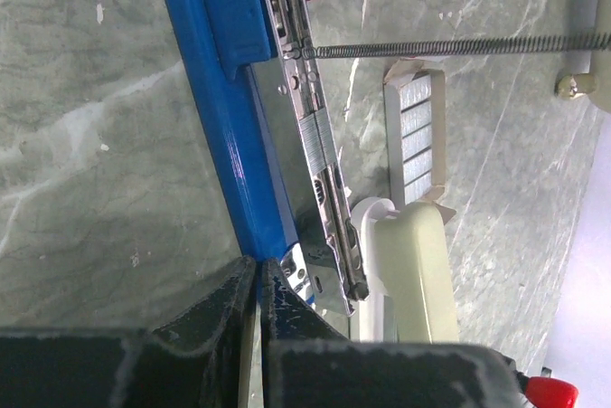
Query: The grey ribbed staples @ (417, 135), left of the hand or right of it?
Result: right
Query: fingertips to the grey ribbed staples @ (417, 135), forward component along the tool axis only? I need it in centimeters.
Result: 8.9 cm
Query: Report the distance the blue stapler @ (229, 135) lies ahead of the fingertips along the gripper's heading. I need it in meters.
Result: 0.022 m
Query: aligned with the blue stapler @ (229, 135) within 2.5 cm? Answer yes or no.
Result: no
